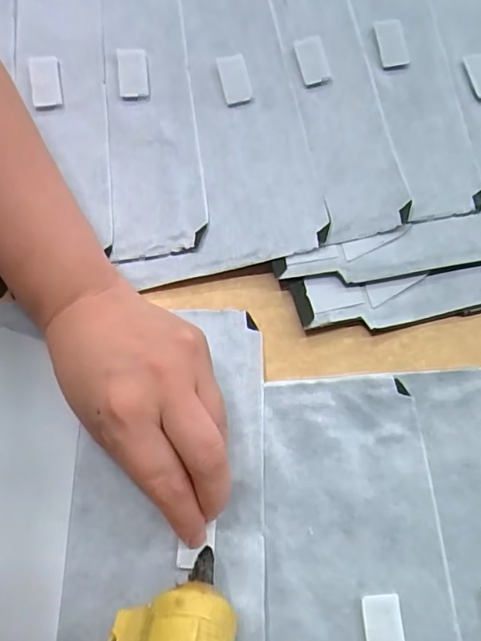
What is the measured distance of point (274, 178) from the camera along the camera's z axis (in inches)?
12.72

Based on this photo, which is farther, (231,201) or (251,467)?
(231,201)

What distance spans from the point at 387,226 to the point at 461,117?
0.102m

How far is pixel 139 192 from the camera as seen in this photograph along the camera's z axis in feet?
1.060

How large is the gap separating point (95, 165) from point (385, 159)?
0.188 m

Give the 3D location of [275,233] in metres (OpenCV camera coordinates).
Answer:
(0.022, -0.054, 0.315)

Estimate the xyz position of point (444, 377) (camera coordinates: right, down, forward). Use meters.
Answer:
(0.119, 0.033, 0.293)

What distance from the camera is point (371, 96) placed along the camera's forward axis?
33.9 centimetres

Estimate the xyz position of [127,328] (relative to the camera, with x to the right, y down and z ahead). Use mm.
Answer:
(-57, 4, 256)

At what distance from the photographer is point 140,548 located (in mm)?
267

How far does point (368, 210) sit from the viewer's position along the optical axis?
0.319 metres

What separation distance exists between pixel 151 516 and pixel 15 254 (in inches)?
6.12

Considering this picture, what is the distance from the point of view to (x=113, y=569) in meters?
0.263

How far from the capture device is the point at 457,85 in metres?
0.348

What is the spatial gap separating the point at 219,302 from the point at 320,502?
13.1 cm

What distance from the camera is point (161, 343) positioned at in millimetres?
245

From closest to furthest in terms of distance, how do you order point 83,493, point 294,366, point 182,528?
point 182,528, point 83,493, point 294,366

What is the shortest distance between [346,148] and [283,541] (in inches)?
9.61

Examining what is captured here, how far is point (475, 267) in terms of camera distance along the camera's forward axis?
316mm

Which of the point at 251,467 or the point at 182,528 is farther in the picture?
the point at 251,467

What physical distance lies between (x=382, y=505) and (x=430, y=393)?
0.227 ft

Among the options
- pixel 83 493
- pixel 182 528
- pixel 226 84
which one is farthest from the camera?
pixel 226 84

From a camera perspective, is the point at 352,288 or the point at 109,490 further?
the point at 352,288
